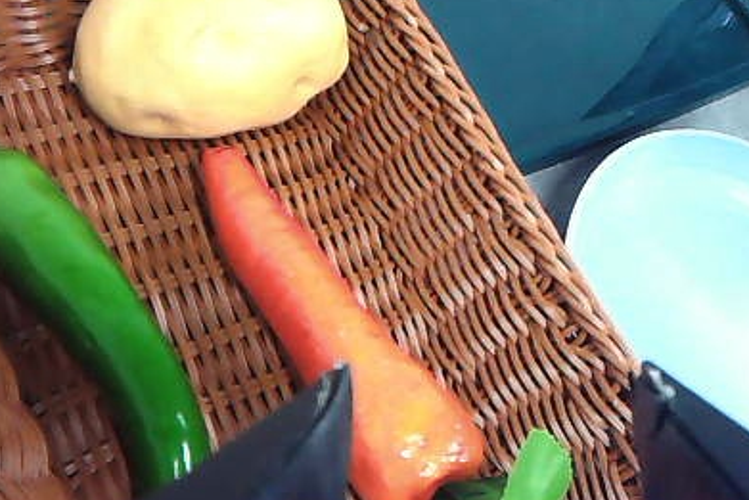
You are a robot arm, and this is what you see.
Question: Reading the image from right to left, which do you come to first, the carrot or the green pepper @ 6,207?
Answer: the carrot

Question: Which horizontal direction in the image must a gripper holding the carrot go to deliver it to the green pepper @ 6,207, left or right?
Answer: left

